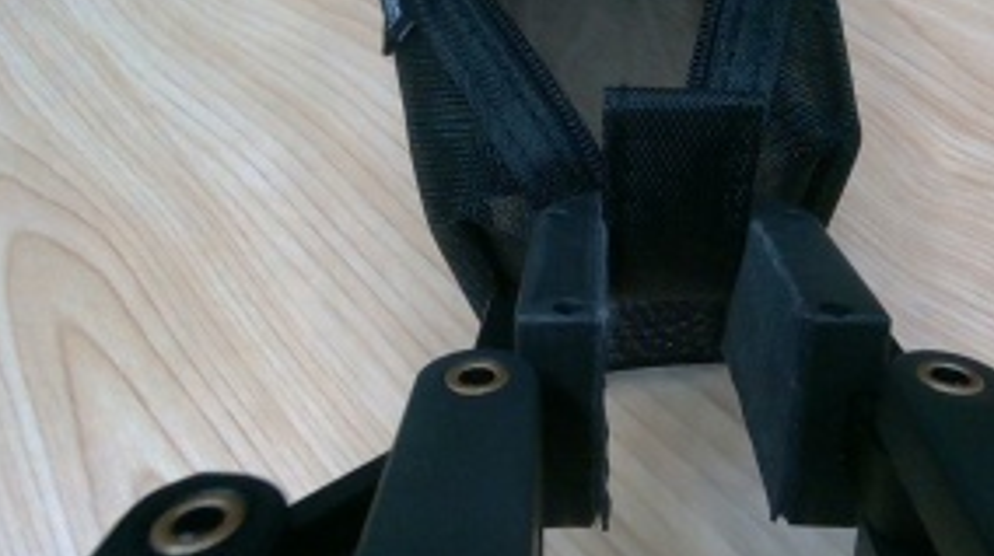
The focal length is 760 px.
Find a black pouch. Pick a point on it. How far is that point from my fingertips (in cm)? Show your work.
Where the fingertips would meet: pixel (654, 270), depth ≈ 11.2 cm
Black pouch: pixel (614, 36), depth ≈ 22.2 cm
Ahead = object depth - fingertip depth = 22.2 - 11.2 = 11.0 cm
Right of the fingertips ≈ -0.3 cm
Down from the fingertips ≈ -6.2 cm
Straight-line distance = sqrt(ahead^2 + right^2 + down^2) = sqrt(11.0^2 + (-0.3)^2 + (-6.2)^2) = 12.6 cm
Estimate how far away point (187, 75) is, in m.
0.234
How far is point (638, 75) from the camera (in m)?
0.211
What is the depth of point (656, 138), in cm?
8.8
